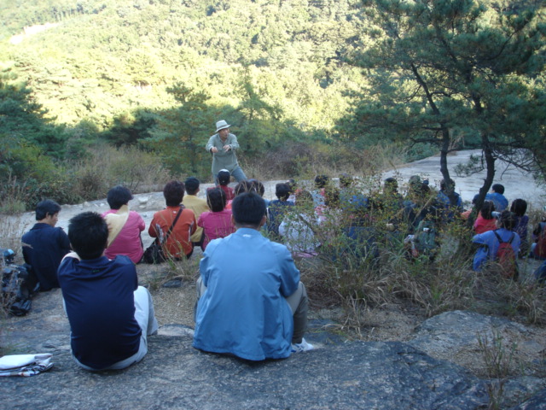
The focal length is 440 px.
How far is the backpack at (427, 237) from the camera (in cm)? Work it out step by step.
Edge pixels: (425, 219), (425, 255)
Physical size ≈ 33.7 cm
Size in pixels = 255 - 219 = 36 px
Depth = focal length · physical size / size in pixels = 440 · 33.7 / 36 = 411.9 cm
